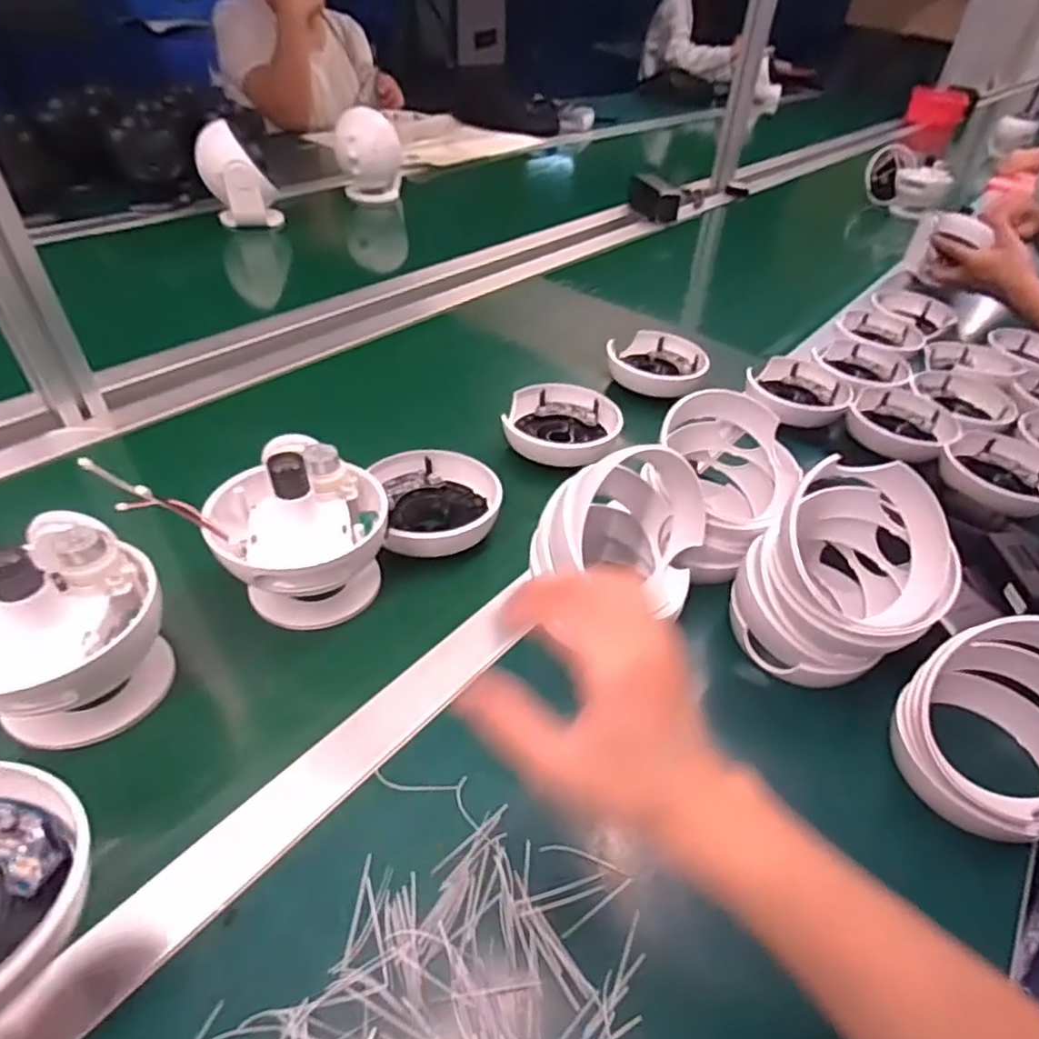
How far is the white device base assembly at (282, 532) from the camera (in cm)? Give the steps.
Endpoints: (293, 433), (293, 631)
Actual size ≈ 14.2 cm
Size in the image = 631 - 433 = 198 px
Focal length ≈ 640 px
Distance from the camera = focal length × actual size / size in the image = 640 × 14.2 / 198 = 45.9 cm
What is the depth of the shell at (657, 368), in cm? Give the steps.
Endpoints: (605, 350), (709, 369)
Actual size ≈ 12.4 cm
Size in the image = √((709 - 605)² + (369 - 350)²) = 106 px
Distance from the camera = focal length × actual size / size in the image = 640 × 12.4 / 106 = 74.9 cm
